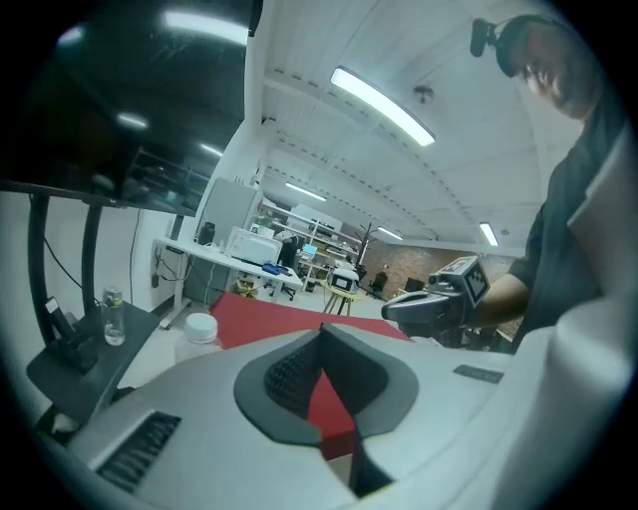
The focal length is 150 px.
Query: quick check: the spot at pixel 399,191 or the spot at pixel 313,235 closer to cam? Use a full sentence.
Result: For the spot at pixel 399,191 versus the spot at pixel 313,235, closer to the camera is the spot at pixel 399,191.
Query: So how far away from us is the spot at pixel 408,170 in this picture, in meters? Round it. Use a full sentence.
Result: The depth of the spot at pixel 408,170 is 2.3 m.
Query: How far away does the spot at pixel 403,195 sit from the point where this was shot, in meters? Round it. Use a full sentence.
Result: The distance from the camera to the spot at pixel 403,195 is 3.1 m.
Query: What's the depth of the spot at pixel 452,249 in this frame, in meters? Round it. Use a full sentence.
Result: The spot at pixel 452,249 sits 3.8 m from the camera.
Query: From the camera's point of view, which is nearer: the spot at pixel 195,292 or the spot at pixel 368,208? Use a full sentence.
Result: Looking at the spot at pixel 195,292 and the spot at pixel 368,208, the camera sits closer to the spot at pixel 195,292.
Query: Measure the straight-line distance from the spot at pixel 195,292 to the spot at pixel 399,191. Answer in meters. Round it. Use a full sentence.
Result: The direct distance between the spot at pixel 195,292 and the spot at pixel 399,191 works out to 4.0 m.
